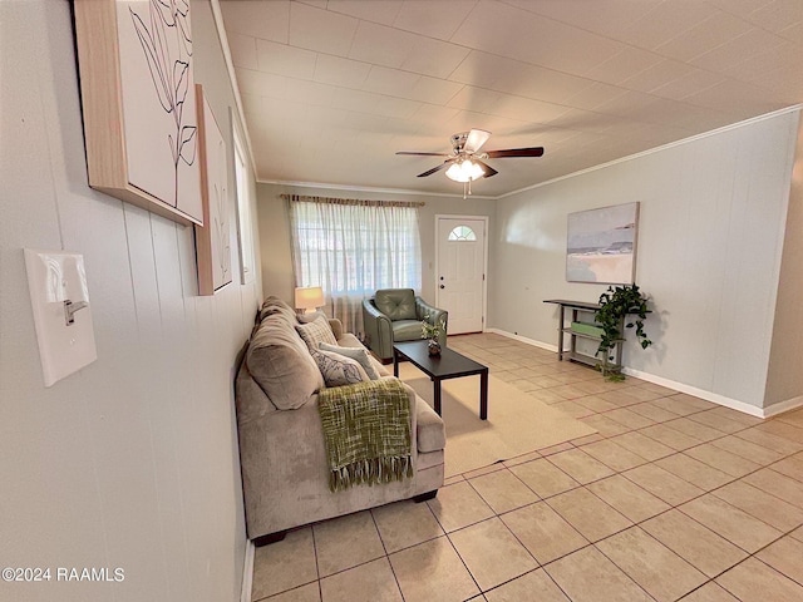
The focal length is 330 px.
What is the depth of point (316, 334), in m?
2.605
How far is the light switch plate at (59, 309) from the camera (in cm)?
33.3
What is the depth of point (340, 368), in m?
1.792
